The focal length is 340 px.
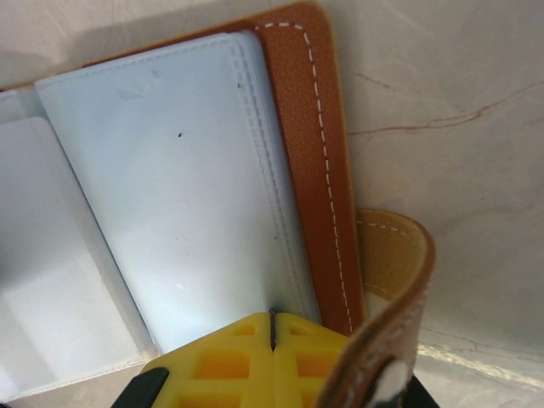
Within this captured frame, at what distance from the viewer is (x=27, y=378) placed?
4.55 inches

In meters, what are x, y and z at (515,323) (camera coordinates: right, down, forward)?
(0.052, 0.025, 0.070)

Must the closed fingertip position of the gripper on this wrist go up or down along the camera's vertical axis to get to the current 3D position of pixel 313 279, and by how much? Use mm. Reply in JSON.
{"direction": "up", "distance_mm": 17}

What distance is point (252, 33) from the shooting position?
6.2 centimetres

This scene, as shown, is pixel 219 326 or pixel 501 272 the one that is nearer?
pixel 501 272

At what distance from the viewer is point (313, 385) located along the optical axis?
0.188 ft

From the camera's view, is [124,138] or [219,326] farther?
[219,326]

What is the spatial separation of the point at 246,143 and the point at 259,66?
0.015 m

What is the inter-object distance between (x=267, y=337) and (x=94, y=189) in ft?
0.197

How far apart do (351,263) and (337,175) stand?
0.020m

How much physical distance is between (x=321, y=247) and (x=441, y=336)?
0.036 m

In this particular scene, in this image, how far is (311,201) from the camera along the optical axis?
0.231 ft

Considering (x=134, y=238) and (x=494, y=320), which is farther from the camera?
(x=134, y=238)

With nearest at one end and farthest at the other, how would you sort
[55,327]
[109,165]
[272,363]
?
[272,363] < [109,165] < [55,327]

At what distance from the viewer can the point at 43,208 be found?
0.097 m

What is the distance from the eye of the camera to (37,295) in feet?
0.346

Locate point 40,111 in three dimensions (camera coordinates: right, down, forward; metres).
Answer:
(-0.060, -0.025, 0.087)

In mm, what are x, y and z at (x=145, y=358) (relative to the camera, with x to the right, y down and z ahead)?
(-43, 54, 117)

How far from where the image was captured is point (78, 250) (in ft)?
0.329

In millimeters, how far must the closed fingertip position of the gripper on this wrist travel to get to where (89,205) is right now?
64

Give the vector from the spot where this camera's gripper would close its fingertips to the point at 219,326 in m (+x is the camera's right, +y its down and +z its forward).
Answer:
(-0.016, 0.001, 0.006)

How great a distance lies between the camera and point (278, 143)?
0.068 m

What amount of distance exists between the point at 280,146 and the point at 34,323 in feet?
0.336

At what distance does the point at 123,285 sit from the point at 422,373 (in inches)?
3.56

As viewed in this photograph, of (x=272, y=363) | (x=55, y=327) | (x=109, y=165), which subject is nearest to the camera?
(x=272, y=363)

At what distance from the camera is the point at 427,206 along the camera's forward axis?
0.218 ft

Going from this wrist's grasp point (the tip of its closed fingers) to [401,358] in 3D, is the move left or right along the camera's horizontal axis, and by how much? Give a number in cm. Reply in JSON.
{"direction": "right", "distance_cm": 2.0}
